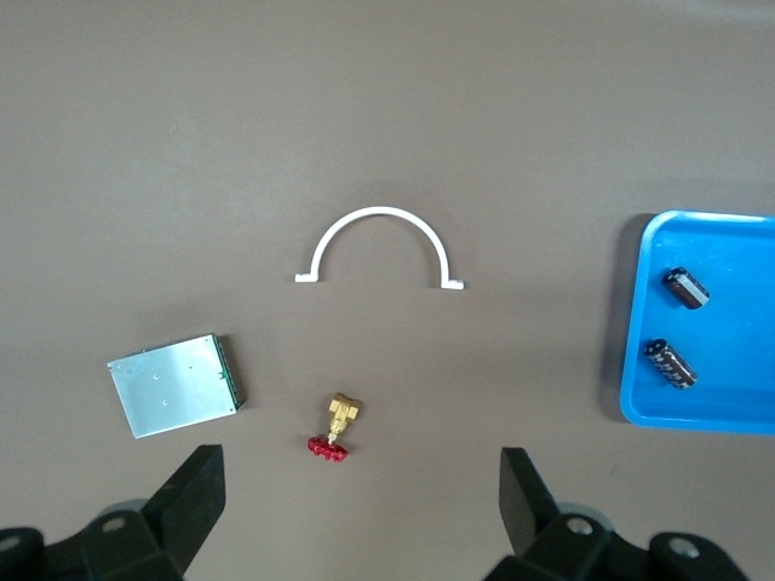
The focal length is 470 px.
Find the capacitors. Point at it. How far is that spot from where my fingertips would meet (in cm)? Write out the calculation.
Where the fingertips would meet: at (361, 473), depth ≈ 16.4 cm
Capacitors: at (670, 362), depth ≈ 55.7 cm
Forward = object depth − fingertip depth = 55.7 − 16.4 = 39.3 cm
Right of the fingertips ≈ 34.4 cm
Down from the fingertips ≈ 1.8 cm
Total distance = √(forward² + right² + down²) = √(39.3² + 34.4² + 1.8²) = 52.3 cm
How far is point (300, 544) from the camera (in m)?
0.616
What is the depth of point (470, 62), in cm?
54.3
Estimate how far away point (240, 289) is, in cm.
57.4
